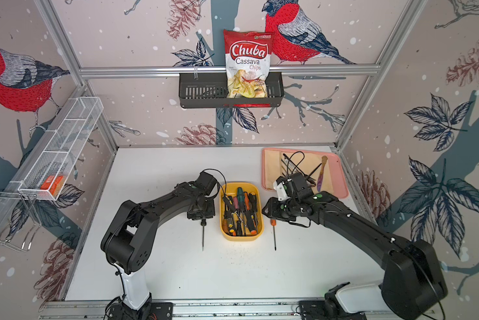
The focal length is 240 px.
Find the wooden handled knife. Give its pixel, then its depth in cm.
(325, 158), 116.4 cm
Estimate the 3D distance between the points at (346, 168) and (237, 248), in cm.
71.9
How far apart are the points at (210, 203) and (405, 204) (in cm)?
70.6
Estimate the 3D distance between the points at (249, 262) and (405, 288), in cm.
51.0
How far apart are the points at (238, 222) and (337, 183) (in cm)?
50.0
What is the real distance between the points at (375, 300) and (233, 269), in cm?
44.5
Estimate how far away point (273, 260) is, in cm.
86.9
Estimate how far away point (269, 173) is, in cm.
111.0
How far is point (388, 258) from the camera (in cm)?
44.2
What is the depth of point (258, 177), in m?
1.101
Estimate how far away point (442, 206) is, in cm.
71.7
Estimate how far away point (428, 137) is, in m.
0.756
